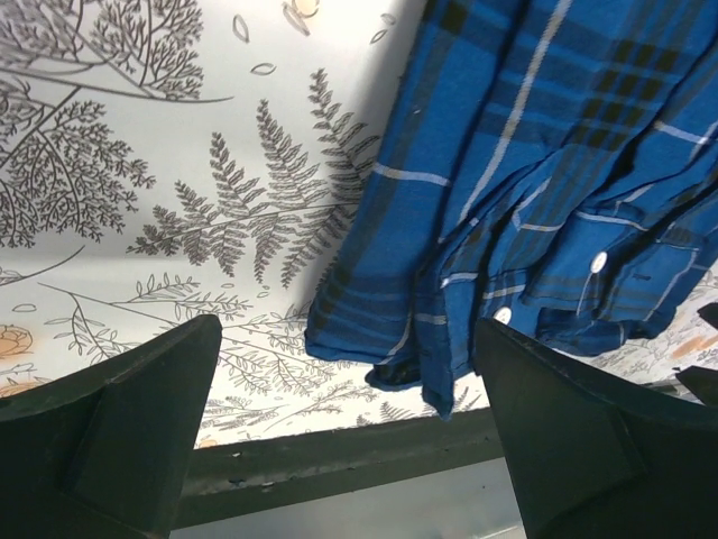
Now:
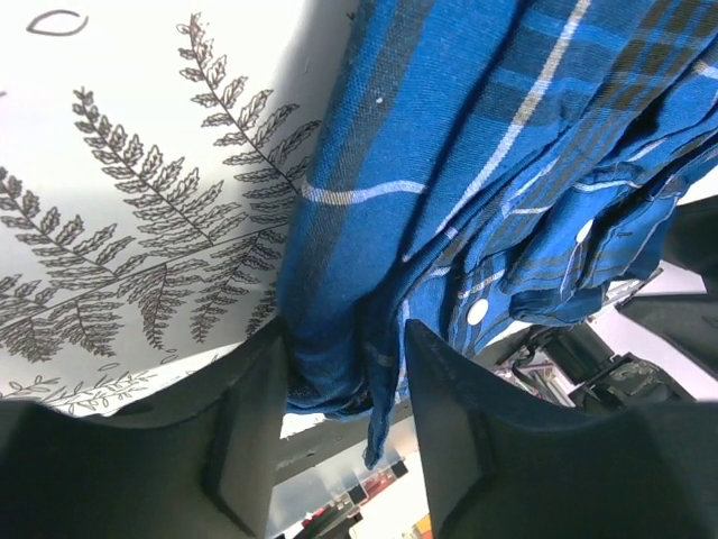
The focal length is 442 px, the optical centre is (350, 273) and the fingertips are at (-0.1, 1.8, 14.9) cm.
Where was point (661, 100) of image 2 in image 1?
[634, 147]
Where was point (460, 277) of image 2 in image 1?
[485, 280]
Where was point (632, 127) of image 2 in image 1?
[616, 167]
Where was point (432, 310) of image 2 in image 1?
[464, 309]
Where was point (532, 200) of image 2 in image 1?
[538, 216]
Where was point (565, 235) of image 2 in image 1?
[576, 258]
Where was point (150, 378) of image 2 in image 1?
[248, 308]
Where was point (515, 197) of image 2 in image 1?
[522, 208]
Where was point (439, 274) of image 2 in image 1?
[469, 278]
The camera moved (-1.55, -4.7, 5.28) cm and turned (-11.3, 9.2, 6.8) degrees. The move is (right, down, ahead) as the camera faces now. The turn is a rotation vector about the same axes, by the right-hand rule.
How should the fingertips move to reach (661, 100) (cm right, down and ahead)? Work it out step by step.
In image 1: (634, 147)
Lens distortion: small
With the camera's turn undone = (634, 147) rotated by (11.3, -9.2, -6.8) degrees = (540, 32)
Disparity in x = 540 − 661 = -121 px
Pixels from centre = 540 − 350 = 190 px
Depth = (focal length × move right − pixels from centre × move ahead) / disparity = (442 × (-1.55) − 190 × 5.28) / (-121) = (-685.1 − 1003.2) / (-121) = -1688.3 / (-121) = 14.0 cm
Right of the camera ≈ 10.1 cm
Down from the camera ≈ -5.5 cm
Offset = (right, down, depth) − fingertips = (10.1, -5.5, 14.0) − (-0.1, 1.8, 14.9) = (10.2, -7.3, -0.9) cm
Is that point where the fingertips would close? no
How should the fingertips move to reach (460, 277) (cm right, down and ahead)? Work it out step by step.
In image 1: (485, 280)
Lens distortion: small
With the camera's turn undone = (485, 280) rotated by (11.3, -9.2, -6.8) degrees = (407, 181)
Disparity in y = 181 − 277 = -96 px
Pixels from centre = 181 − 273 = -92 px
Depth = (focal length × move down − pixels from centre × move ahead) / disparity = (442 × (-4.7) − (-92) × 5.28) / (-96) = (-2077.4 − (-485.76)) / (-96) = -1591.64 / (-96) = 16.6 cm
Right of the camera = (x − centre x) × depth / focal length = (460 − 350) × 16.6 / 442 = 4.1 cm
Down from the camera = (y − centre y) × depth / focal length = (277 − 273) × 16.6 / 442 = 0.2 cm
Offset = (right, down, depth) − fingertips = (4.1, 0.2, 16.6) − (-0.1, 1.8, 14.9) = (4.2, -1.6, 1.7) cm
Is that point where the fingertips would close? no
